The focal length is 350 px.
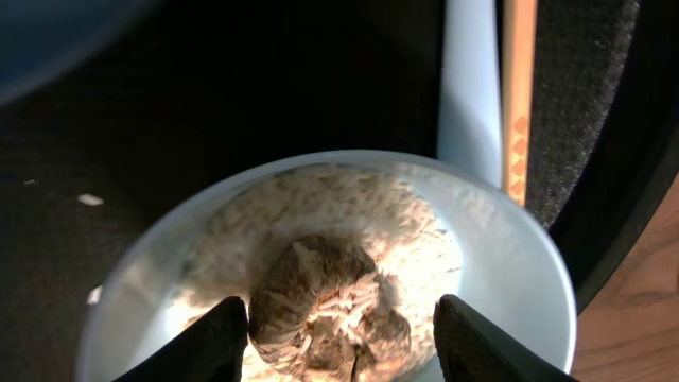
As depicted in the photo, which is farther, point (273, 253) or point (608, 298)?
point (608, 298)

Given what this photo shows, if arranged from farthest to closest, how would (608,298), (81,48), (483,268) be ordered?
(608,298) → (483,268) → (81,48)

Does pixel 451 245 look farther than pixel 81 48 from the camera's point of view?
Yes

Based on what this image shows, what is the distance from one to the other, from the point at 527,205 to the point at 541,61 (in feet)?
0.166

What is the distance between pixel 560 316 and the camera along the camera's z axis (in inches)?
3.41

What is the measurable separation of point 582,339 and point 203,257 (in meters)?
0.174

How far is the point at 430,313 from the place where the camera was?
129mm

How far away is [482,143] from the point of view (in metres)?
0.110

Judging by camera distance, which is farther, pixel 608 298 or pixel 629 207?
pixel 608 298

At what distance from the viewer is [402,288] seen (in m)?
0.122

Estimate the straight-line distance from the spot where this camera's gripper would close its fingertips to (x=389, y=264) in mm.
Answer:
30

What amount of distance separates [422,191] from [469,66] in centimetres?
4.0

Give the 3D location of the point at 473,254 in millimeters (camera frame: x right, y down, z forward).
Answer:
(44, 21, 116)

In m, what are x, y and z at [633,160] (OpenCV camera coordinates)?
(0.099, -0.011, 0.115)

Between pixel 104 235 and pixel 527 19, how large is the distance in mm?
145

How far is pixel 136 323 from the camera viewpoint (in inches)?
3.46

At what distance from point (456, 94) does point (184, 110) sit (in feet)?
0.271

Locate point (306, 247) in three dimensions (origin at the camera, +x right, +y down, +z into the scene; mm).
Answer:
(-11, 17, 103)

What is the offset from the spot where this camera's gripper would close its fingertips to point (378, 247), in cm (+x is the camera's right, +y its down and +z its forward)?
(1.3, -1.5, 1.9)

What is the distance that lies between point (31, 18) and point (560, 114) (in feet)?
0.527

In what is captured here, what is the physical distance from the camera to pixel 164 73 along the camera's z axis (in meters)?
0.098

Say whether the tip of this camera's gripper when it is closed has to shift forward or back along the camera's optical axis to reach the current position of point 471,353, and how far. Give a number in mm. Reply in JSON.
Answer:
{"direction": "back", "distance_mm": 23}

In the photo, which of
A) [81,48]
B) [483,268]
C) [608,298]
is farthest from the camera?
[608,298]

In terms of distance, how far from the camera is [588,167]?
0.411ft

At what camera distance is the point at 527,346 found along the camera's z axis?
0.328 ft

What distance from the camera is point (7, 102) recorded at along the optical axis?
0.311 ft

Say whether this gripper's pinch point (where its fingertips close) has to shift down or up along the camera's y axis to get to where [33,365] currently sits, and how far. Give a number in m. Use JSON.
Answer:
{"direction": "down", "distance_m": 0.028}
